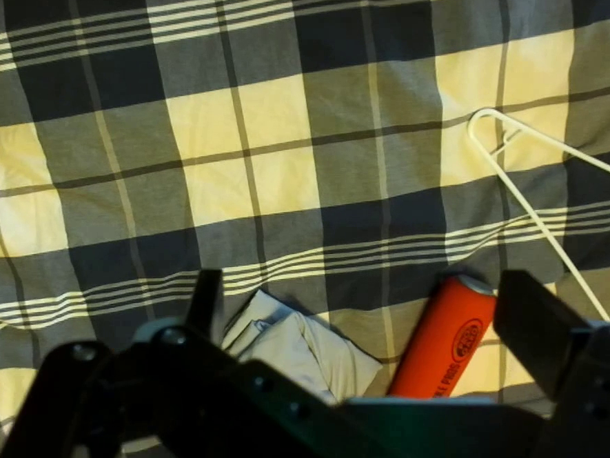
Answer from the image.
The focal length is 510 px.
Less than 0.9 meters between the lens and the surface at (216,125)? Yes
Distance of the surface at (588,326) from the lens? (in metres) Approximately 0.132 meters
how far the surface at (588,326) from the surface at (216,125)
(in metres) Approximately 0.509 meters
Can you measure the surface at (568,236) to the surface at (561,8)? (in metres) Approximately 0.272 meters
how far away is the surface at (568,236) from the camera in this shot
(in metres) Approximately 0.676 meters
I'd like the distance from the camera to the surface at (561,8). (in metres) Approximately 0.592 meters
Please tell me the depth of the surface at (234,272) as seen from the camera. (in metres) Approximately 0.638 meters
